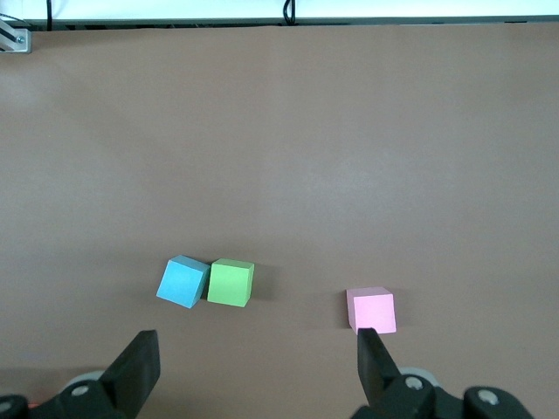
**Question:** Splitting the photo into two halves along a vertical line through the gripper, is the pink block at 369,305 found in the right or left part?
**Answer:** right

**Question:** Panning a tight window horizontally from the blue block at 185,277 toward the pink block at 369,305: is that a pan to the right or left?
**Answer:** right

